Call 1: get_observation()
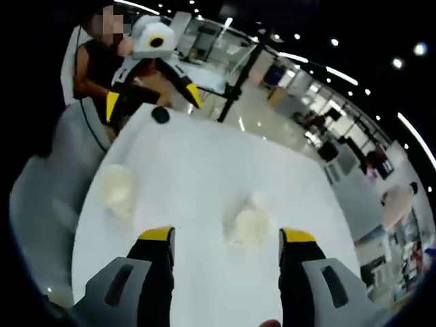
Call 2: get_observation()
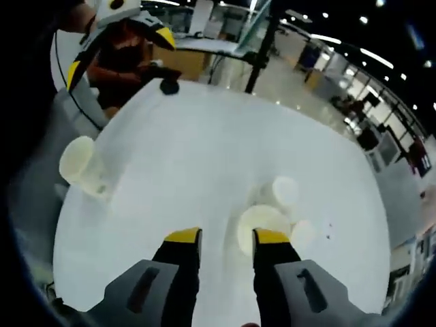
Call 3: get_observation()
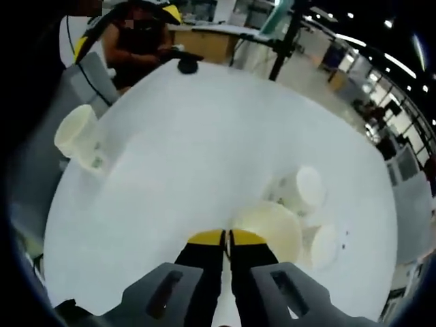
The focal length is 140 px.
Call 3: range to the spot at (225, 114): 0.292 m
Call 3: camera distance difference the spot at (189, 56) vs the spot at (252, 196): 0.501 m
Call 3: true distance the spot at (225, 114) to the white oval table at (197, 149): 0.112 m
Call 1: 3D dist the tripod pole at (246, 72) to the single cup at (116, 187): 0.694 m
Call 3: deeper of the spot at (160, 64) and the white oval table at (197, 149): the spot at (160, 64)
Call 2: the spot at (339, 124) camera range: 2.910 m
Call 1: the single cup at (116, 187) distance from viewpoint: 0.189 m
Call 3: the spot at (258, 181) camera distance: 0.226 m
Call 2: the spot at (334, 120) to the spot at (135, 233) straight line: 4.299 m
